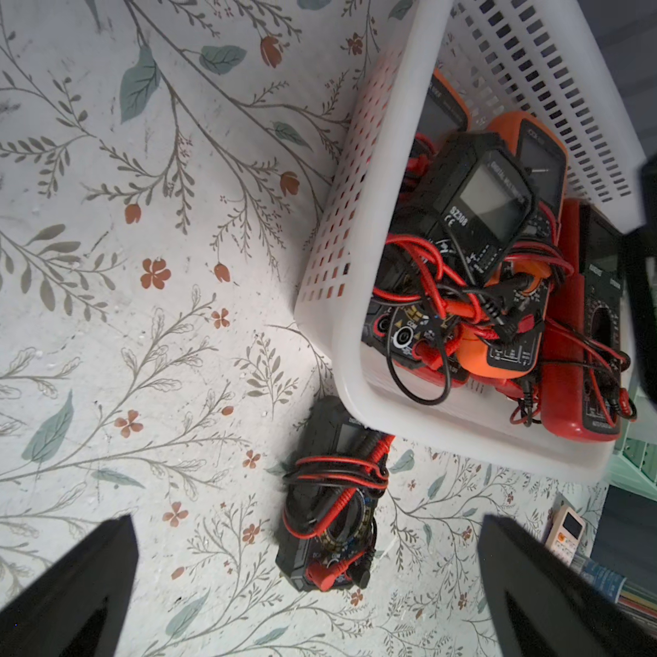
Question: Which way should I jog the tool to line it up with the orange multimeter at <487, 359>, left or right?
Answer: Right

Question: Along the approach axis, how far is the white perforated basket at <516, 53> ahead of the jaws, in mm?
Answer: 242 mm

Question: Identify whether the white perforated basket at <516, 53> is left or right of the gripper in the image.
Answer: Right

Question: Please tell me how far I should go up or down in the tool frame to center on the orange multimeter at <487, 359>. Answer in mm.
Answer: Down 43 mm

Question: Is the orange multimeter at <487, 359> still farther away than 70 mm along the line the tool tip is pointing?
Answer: Yes

